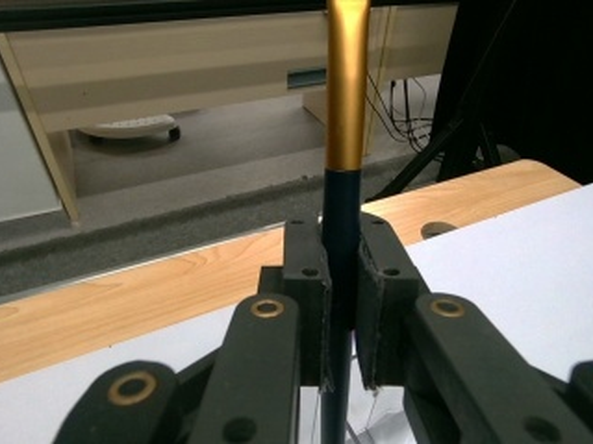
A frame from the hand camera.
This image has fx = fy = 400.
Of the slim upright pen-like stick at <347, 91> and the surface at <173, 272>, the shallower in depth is the slim upright pen-like stick at <347, 91>.
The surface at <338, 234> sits 89 mm from the camera.
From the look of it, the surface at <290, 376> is 55 mm from the camera.
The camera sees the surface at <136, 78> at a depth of 1181 mm.
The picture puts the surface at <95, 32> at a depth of 1062 mm.
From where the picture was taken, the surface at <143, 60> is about 1160 mm away.
